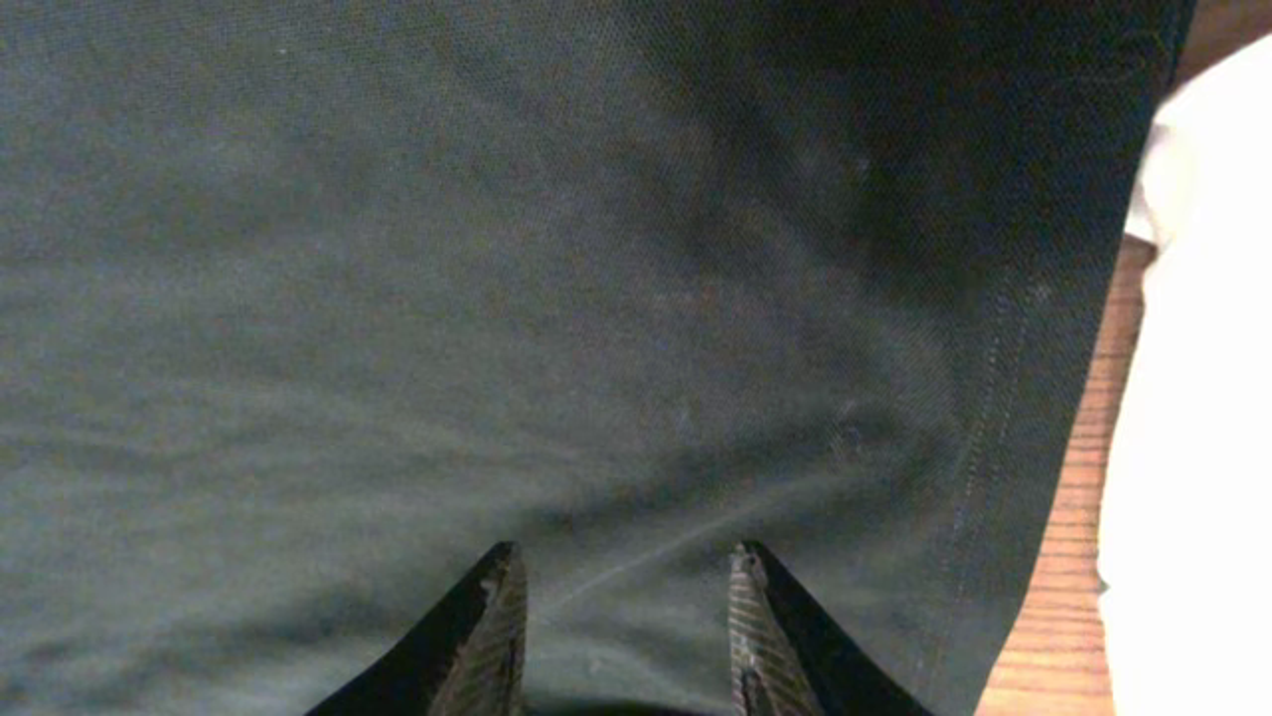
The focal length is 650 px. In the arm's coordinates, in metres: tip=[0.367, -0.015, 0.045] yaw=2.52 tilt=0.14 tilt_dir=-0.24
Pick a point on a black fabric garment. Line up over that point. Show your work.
Black fabric garment: pixel (607, 281)
Going straight down, the gripper lands at: (663, 396)
Error right in the picture ≈ -0.013 m
Error up in the picture ≈ 0.026 m
Picture right, in the arm's axes = (cos(yaw), sin(yaw)) = (cos(2.52), sin(2.52)) = (-0.813, 0.582)
Picture up, in the arm's axes = (-sin(yaw), cos(yaw)) = (-0.582, -0.813)
Move = error right × picture right + error up × picture up = -0.013 × (-0.813, 0.582) + 0.026 × (-0.582, -0.813) = (-0.005, -0.029) m
New position = tip + move = (0.367, -0.015) + (-0.005, -0.029) = (0.362, -0.044) m
Distance to move = √((-0.005)² + (-0.029)²) = 0.029 m
Lined up before moving (within 0.02 m)? 0.029 ≥ 0.02, so no
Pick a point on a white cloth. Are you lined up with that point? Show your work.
White cloth: pixel (1185, 526)
Going straight down, the gripper lands at: (663, 396)
Error right in the picture ≈ 0.105 m
Error up in the picture ≈ -0.012 m
Picture right, in the arm's axes = (cos(yaw), sin(yaw)) = (cos(2.52), sin(2.52)) = (-0.813, 0.582)
Picture up, in the arm's axes = (-sin(yaw), cos(yaw)) = (-0.582, -0.813)
Move = error right × picture right + error up × picture up = 0.105 × (-0.813, 0.582) + (-0.012) × (-0.582, -0.813) = (-0.078, 0.071) m
New position = tip + move = (0.367, -0.015) + (-0.078, 0.071) = (0.289, 0.056) m
Distance to move = √((-0.078)² + 0.071²) = 0.105 m
Lined up (within 0.02 m)? 0.105 ≥ 0.02, so no
